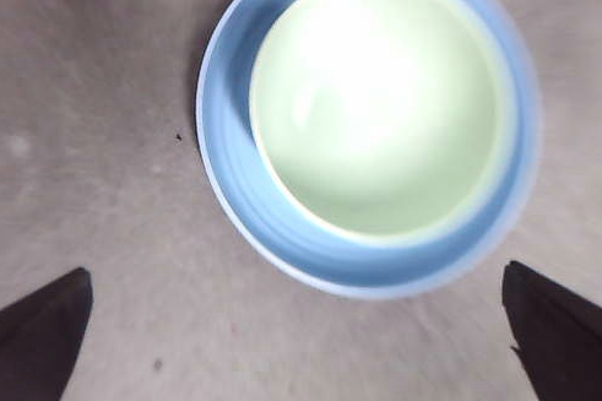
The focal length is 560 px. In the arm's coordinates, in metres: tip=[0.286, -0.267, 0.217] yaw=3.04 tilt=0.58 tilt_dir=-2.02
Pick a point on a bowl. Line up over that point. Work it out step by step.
Bowl: at (379, 255)
Where the gripper would land: (227, 264)
Gap right in the image ≈ 0.087 m
Gap up in the image ≈ 0.003 m
Image right, in the arm's axes = (cos(yaw), sin(yaw)) = (cos(3.04), sin(3.04)) = (-0.995, 0.101)
Image up, in the arm's axes = (-sin(yaw), cos(yaw)) = (-0.101, -0.995)
Move = gap right × image right + gap up × image up = 0.087 × (-0.995, 0.101) + 0.003 × (-0.101, -0.995) = (-0.087, 0.006) m
Goal = tip + move = (0.286, -0.267) + (-0.087, 0.006) = (0.199, -0.261) m
Distance to move = √((-0.087)² + 0.006²) = 0.087 m
Lined up already (within 0.02 m)? 0.087 ≥ 0.02, so no
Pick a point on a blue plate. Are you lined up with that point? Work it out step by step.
Blue plate: at (337, 265)
Where the gripper would land: (227, 264)
Gap right in the image ≈ 0.061 m
Gap up in the image ≈ -0.002 m
Image right, in the arm's axes = (cos(yaw), sin(yaw)) = (cos(3.04), sin(3.04)) = (-0.995, 0.101)
Image up, in the arm's axes = (-sin(yaw), cos(yaw)) = (-0.101, -0.995)
Move = gap right × image right + gap up × image up = 0.061 × (-0.995, 0.101) + (-0.002) × (-0.101, -0.995) = (-0.060, 0.008) m
Goal = tip + move = (0.286, -0.267) + (-0.060, 0.008) = (0.226, -0.259) m
Distance to move = √((-0.060)² + 0.008²) = 0.061 m
Lined up (within 0.02 m)? 0.061 ≥ 0.02, so no
